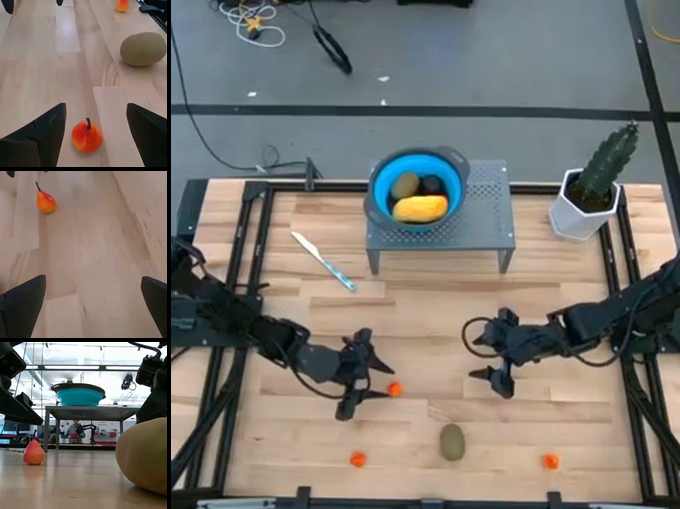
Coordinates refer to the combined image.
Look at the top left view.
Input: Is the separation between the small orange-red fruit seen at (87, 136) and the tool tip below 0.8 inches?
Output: no
